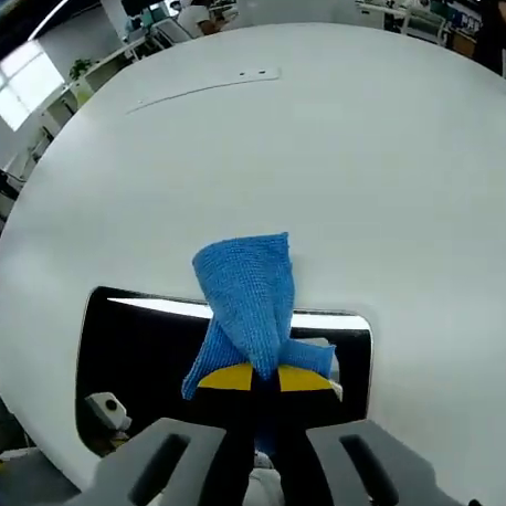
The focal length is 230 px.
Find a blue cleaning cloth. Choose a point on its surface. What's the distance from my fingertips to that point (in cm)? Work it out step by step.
Where the fingertips would meet: at (271, 356), depth ≈ 12.8 cm
Blue cleaning cloth: at (245, 280), depth ≈ 11.1 cm
Forward = object depth - fingertip depth = 11.1 - 12.8 = -1.7 cm
Right of the fingertips ≈ -1.4 cm
Down from the fingertips ≈ -4.6 cm
Straight-line distance = sqrt(forward^2 + right^2 + down^2) = sqrt((-1.7)^2 + (-1.4)^2 + (-4.6)^2) = 5.1 cm
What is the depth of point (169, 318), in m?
0.154
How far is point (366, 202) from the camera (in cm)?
16.2
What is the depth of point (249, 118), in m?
0.227
